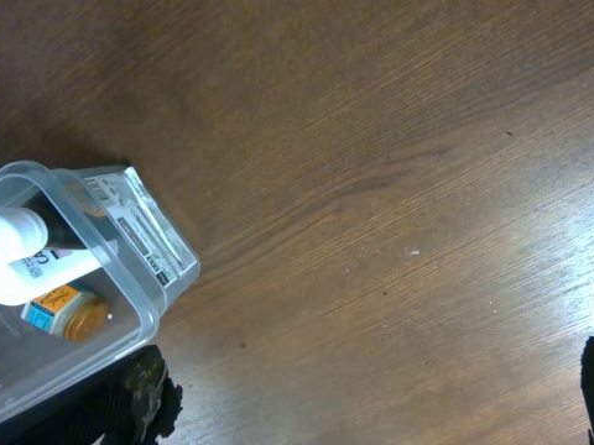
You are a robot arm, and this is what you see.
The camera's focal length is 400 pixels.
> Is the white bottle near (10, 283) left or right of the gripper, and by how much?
left 8.6 in
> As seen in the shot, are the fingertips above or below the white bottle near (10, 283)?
below
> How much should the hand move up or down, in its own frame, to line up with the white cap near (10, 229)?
down 1.0 in
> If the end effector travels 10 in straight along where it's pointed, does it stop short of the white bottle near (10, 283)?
nope
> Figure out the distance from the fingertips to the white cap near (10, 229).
9.2 in
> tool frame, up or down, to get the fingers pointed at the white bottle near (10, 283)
down
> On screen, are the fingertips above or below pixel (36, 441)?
above
